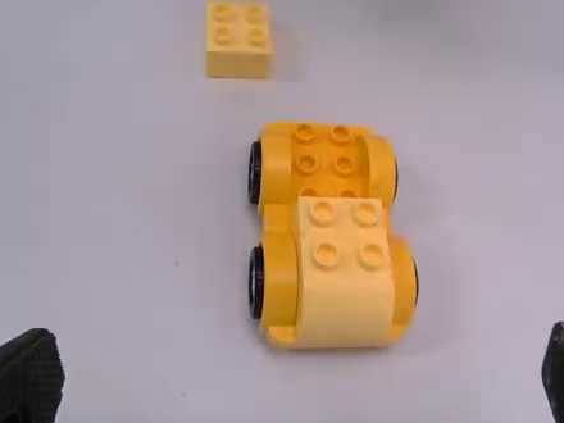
Along its longest axis, the pale yellow block at (345,273) measures 51 mm.
Measured from the camera, the farther of the pale yellow block at (345,273) and the studded yellow block at (237,26) is the studded yellow block.
The physical width of the pale yellow block at (345,273) comes out to 31 mm.
